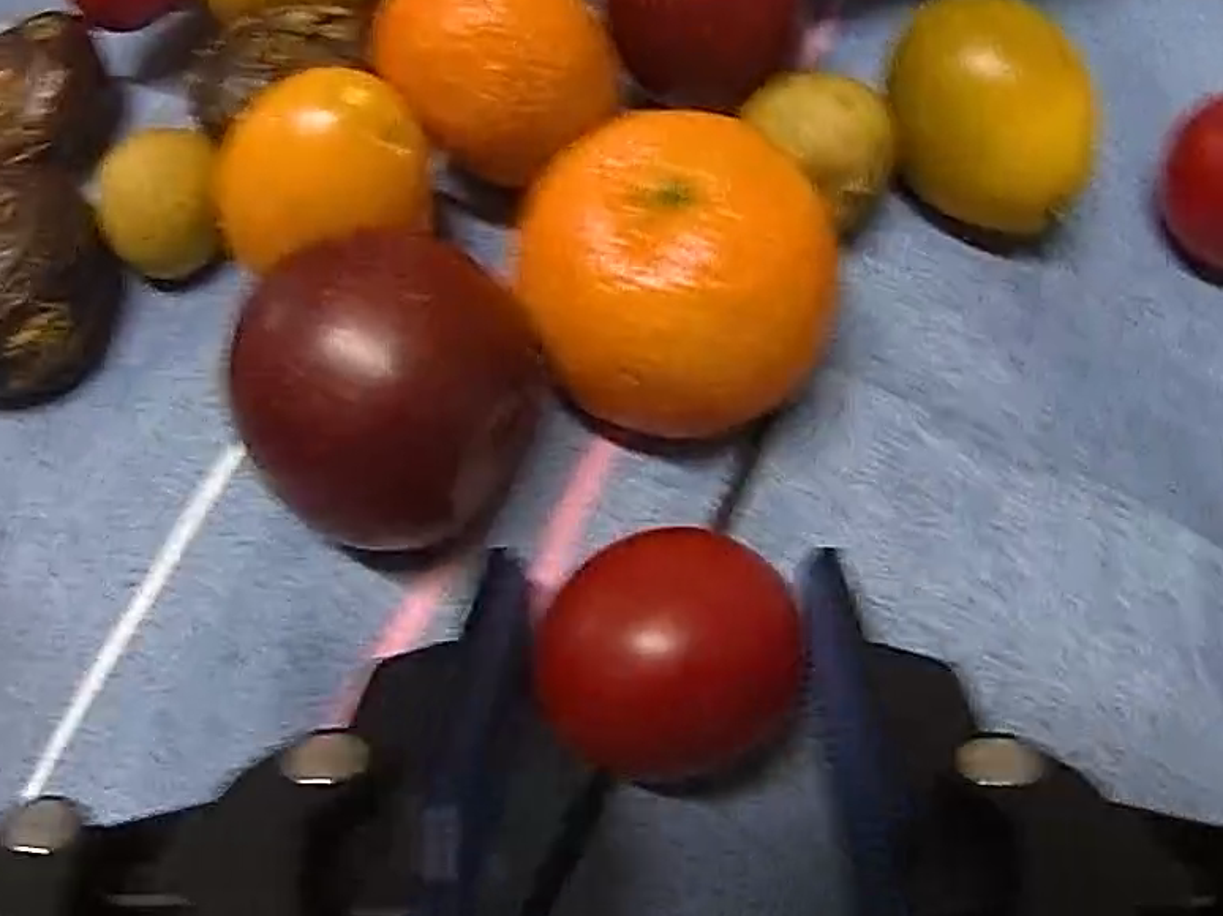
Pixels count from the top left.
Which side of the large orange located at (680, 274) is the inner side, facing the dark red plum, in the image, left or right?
Left
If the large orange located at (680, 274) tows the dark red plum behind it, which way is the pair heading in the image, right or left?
Right
